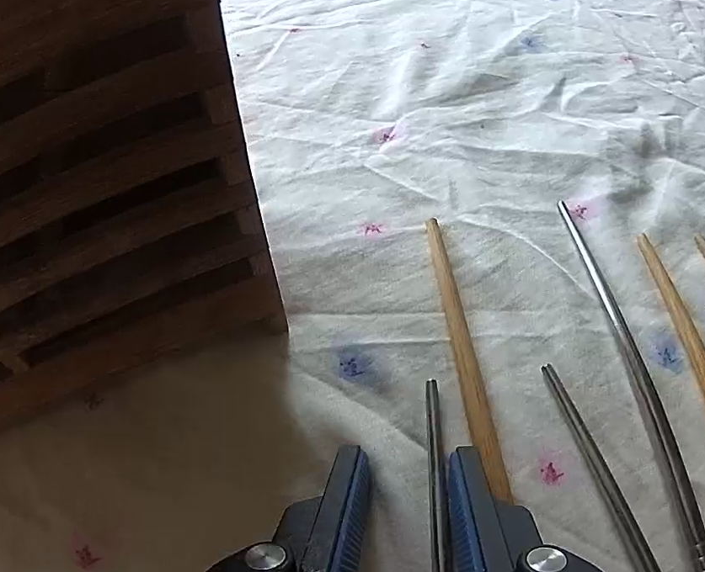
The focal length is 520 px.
the surface at (69, 386) camera range: 127 mm
nearest to cam (the surface at (412, 85)|the surface at (585, 335)): the surface at (585, 335)
the surface at (412, 85) ↔ the surface at (650, 249) distance: 122 mm
the surface at (284, 161) vs the surface at (148, 375) nearer: the surface at (148, 375)
the surface at (650, 249) depth from viewpoint: 158 mm
